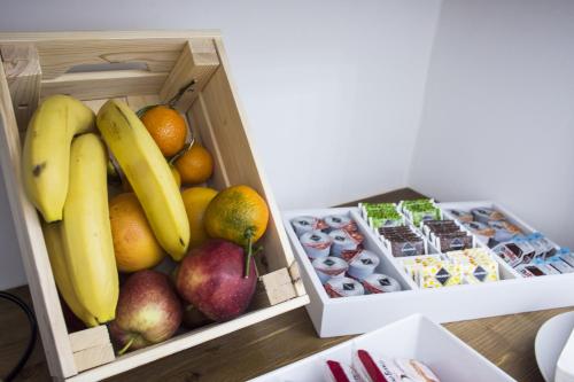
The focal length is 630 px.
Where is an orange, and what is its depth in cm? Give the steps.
Position in the image: (132, 235)
Endpoints: (119, 194), (142, 269)
Span in pixels = √((142 - 119)² + (269 - 194)²) = 78 px
Physical span ≈ 7.3 cm
Distance = focal length · physical span / span in pixels = 630 · 7.3 / 78 = 59.0 cm
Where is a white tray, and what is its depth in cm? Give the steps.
Position in the image: (401, 347)
Endpoints: (251, 381), (506, 374)
Span in pixels = √((506 - 251)² + (381 - 374)²) = 255 px
Physical span ≈ 23.9 cm
Distance = focal length · physical span / span in pixels = 630 · 23.9 / 255 = 59.0 cm
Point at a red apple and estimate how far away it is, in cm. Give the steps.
Position in the image: (145, 311)
Endpoints: (122, 352), (163, 274)
Span in pixels = √((163 - 122)² + (352 - 274)²) = 88 px
Physical span ≈ 7.8 cm
Distance = focal length · physical span / span in pixels = 630 · 7.8 / 88 = 55.8 cm
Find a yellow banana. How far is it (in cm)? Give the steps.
Position in the image: (90, 231)
Endpoints: (83, 134), (97, 320)
Span in pixels = √((97 - 83)² + (320 - 134)²) = 187 px
Physical span ≈ 15.8 cm
Distance = focal length · physical span / span in pixels = 630 · 15.8 / 187 = 53.2 cm
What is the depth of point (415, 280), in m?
0.752
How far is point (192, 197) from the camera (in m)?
0.652
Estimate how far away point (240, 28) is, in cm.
78.2
